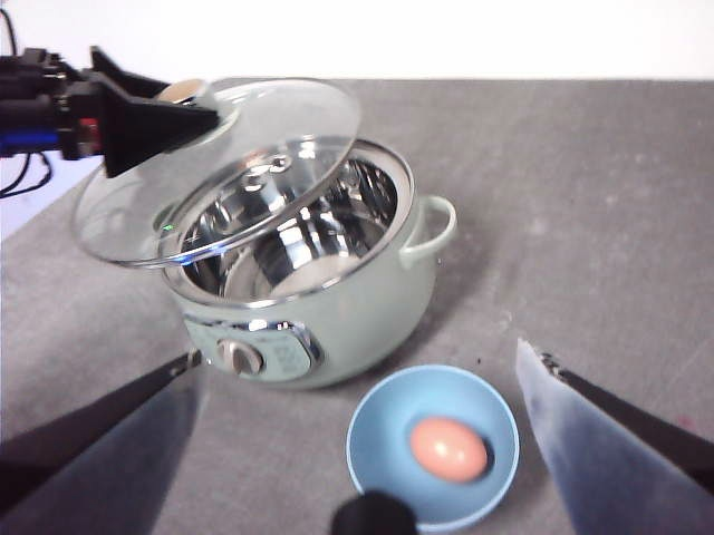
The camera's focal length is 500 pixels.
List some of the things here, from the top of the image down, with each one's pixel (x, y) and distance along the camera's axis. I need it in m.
orange egg: [449, 449], 0.359 m
blue bowl: [378, 455], 0.381 m

